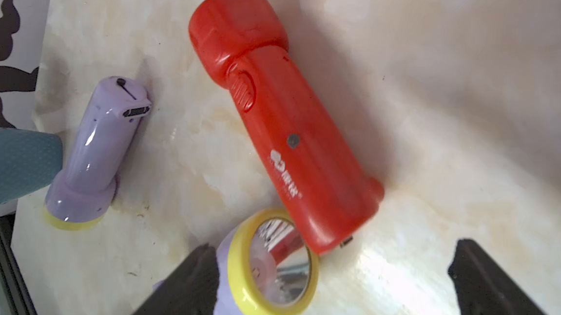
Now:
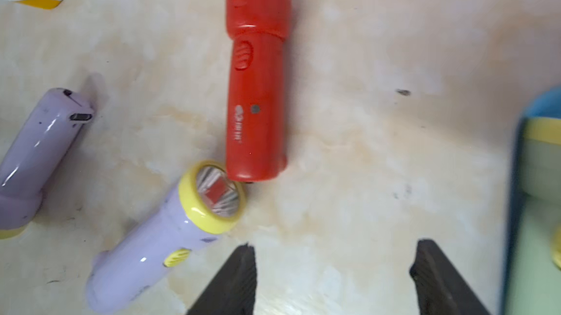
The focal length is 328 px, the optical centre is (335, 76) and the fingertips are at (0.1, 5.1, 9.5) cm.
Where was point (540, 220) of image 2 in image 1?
out of view
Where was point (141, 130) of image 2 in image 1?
[197, 134]
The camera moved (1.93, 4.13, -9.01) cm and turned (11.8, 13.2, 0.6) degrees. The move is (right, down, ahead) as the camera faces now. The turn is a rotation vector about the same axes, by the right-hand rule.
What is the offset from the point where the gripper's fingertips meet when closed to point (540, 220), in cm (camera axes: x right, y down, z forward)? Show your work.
Same point in image 1: out of view, so can't triangulate
Depth ≈ 14.0 cm
Right of the camera ≈ 8.8 cm
Down from the camera ≈ 5.7 cm
From the fingertips = (right, down, depth) - fingertips = (8.8, 5.7, 14.0) - (0.1, 5.1, 9.5) = (8.7, 0.6, 4.5) cm
Between the fingers? no
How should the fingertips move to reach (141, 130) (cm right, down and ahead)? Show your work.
Same point in image 1: (197, 134)
Lens distortion: small
Without the rotation = (197, 134) rotated by (-11.8, -13.2, -0.6) degrees = (84, 224)
Shift in y = 224 - 130 = 94 px
Pixels from centre = 224 - 76 = 148 px
Depth = (focal length × move down - pixels from centre × move ahead) / shift = (328 × 4.13 - 148 × (-9.01)) / 94 = (1354.64 - (-1333.48)) / 94 = 2688.12 / 94 = 28.6 cm
Right of the camera ≈ -16.9 cm
Down from the camera ≈ 4.4 cm
From the fingertips = (right, down, depth) - fingertips = (-16.9, 4.4, 28.6) - (0.1, 5.1, 9.5) = (-17.0, -0.7, 19.1) cm
Between the fingers? no
